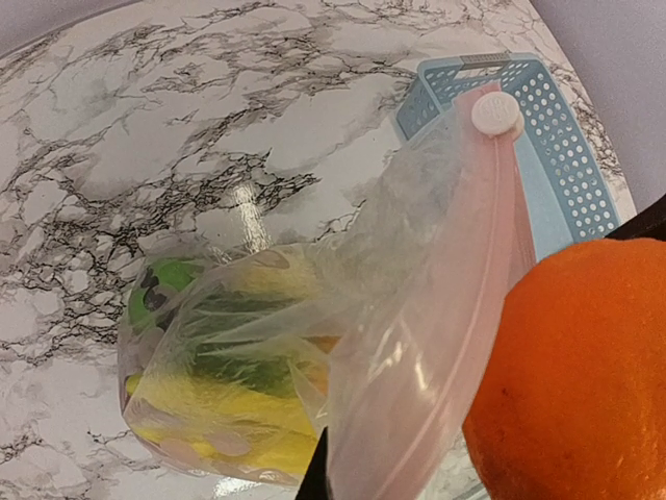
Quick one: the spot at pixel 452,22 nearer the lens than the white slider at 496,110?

no

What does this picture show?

A clear zip bag with colorful items inside rests on a marble-patterned table, with a round orange object close to the camera and a light blue basket behind.

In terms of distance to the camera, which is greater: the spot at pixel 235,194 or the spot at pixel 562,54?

spot at pixel 562,54

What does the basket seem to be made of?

The basket seems to be made of plastic.

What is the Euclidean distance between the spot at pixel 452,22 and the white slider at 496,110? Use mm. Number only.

477

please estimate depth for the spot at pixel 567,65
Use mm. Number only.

497

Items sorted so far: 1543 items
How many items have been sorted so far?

1543 items have been sorted so far.

